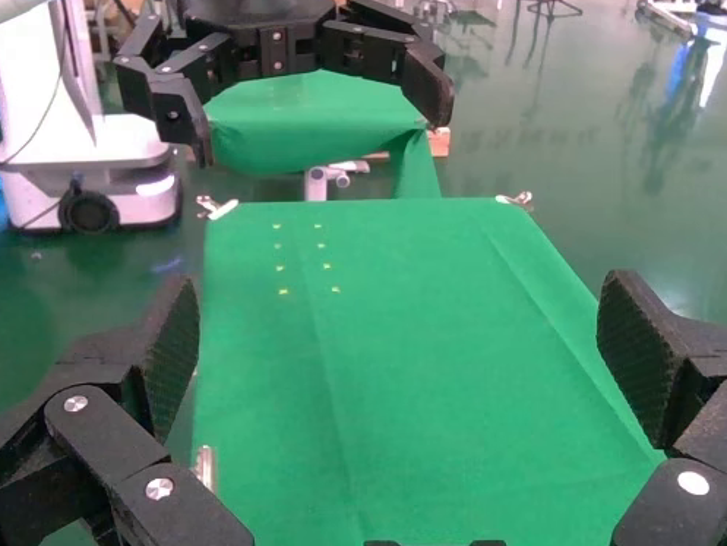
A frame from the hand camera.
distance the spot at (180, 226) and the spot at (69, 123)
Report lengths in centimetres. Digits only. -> 41.8
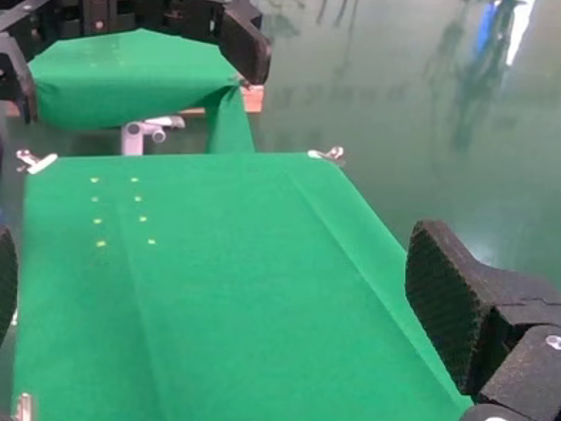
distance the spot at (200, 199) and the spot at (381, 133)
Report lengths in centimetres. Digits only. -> 155.2
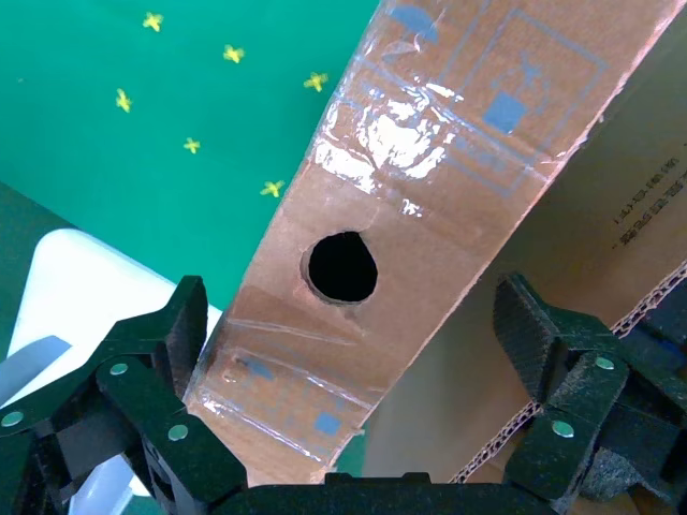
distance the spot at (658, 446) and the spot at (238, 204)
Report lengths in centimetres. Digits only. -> 31.8
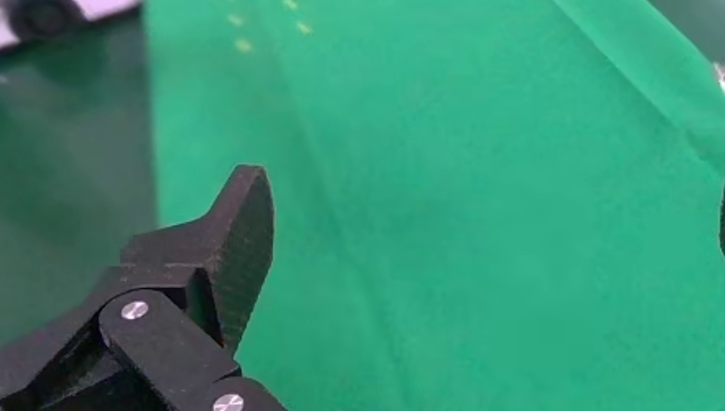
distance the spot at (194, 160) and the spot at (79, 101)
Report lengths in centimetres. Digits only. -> 106.8
